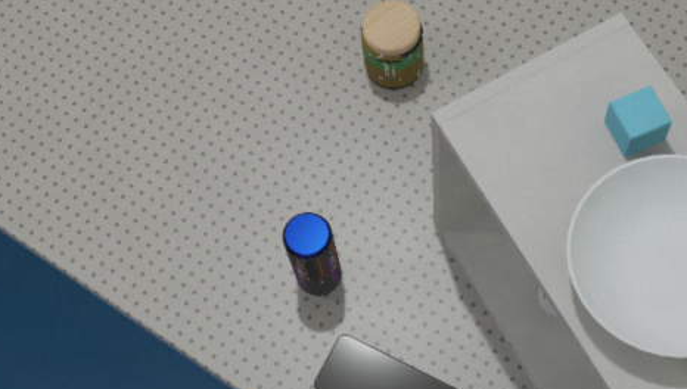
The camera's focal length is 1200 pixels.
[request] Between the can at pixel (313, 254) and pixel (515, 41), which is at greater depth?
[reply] pixel (515, 41)
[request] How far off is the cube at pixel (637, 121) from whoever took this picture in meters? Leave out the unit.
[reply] 1.06
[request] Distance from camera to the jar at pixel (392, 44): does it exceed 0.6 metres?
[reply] Yes
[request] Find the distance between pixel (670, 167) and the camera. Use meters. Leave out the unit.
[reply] 1.05
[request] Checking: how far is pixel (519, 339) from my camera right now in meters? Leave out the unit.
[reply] 1.31
